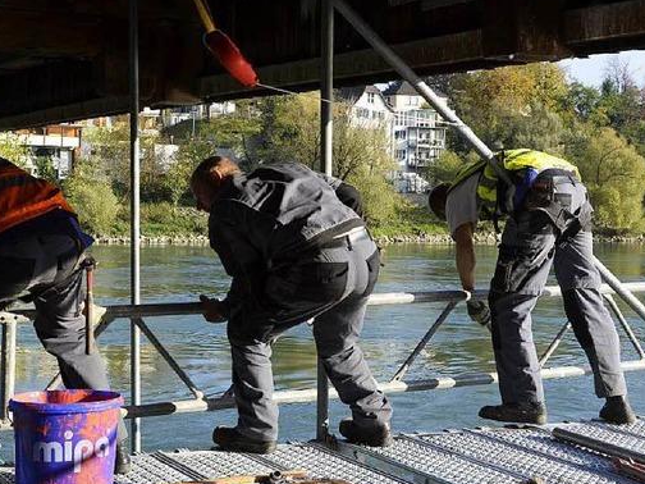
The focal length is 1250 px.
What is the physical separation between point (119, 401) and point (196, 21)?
400cm

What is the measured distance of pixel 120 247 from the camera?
52.6 metres

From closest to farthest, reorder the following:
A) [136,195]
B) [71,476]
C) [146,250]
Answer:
[71,476], [136,195], [146,250]

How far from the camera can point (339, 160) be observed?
173ft

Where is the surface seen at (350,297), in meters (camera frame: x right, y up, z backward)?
(0.12, -0.24, -5.33)

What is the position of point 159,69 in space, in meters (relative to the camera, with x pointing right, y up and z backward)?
(-1.11, 1.17, -8.47)

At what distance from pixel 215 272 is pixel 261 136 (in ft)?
91.7

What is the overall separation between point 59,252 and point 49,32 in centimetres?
371

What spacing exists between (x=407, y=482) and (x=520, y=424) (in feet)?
4.35

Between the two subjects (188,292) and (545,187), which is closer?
(545,187)

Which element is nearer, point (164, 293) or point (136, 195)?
point (136, 195)

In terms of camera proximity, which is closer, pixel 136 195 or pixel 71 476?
pixel 71 476

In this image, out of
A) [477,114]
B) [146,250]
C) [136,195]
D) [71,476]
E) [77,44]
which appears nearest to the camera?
[71,476]

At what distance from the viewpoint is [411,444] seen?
5604 millimetres

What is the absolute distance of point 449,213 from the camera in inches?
248

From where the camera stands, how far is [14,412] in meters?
4.63

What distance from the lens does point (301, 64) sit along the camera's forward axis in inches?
290

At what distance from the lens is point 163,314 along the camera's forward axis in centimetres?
548

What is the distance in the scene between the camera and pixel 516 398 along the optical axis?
6074 millimetres

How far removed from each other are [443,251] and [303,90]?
145 feet

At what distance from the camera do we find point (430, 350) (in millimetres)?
28262

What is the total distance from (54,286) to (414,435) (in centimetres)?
190

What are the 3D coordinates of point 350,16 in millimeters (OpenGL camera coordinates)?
(124, 1018, -5647)
